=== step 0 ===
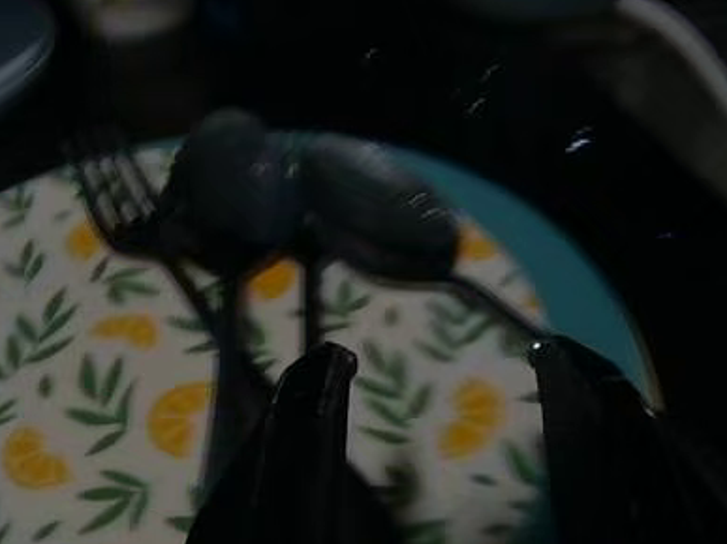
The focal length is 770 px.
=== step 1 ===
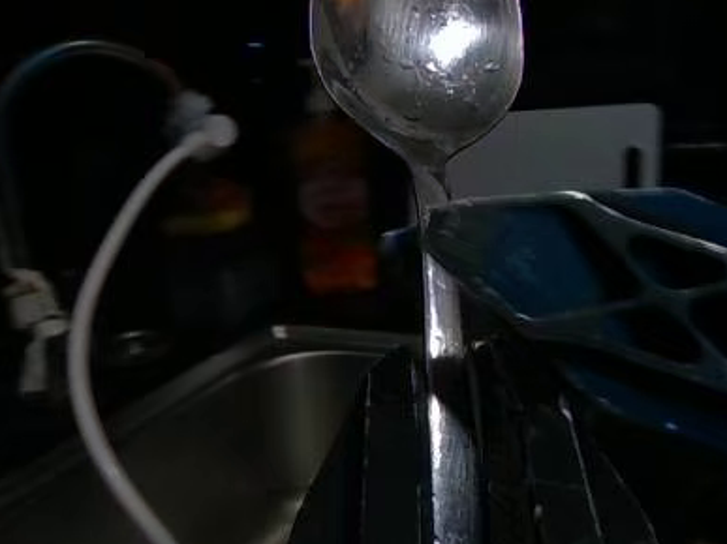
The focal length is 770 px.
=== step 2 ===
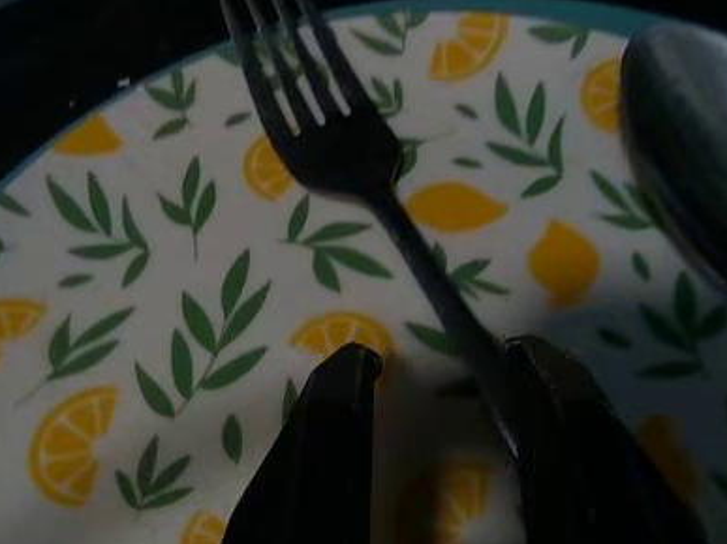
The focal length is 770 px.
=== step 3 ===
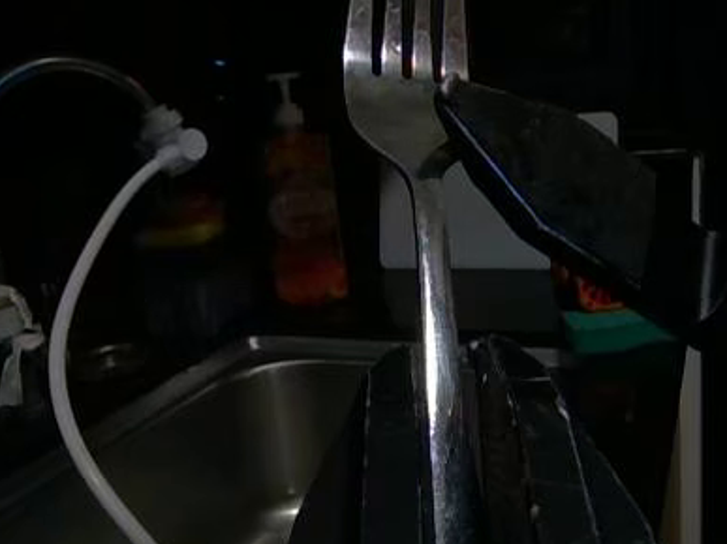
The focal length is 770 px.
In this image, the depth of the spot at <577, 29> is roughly 0.879 metres.
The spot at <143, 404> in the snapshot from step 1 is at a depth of 0.653 metres.
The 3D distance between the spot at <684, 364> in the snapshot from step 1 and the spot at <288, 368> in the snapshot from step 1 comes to 0.652 metres.
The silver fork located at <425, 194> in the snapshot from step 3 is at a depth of 0.125 metres.
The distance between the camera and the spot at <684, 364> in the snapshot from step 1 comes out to 0.087 metres.
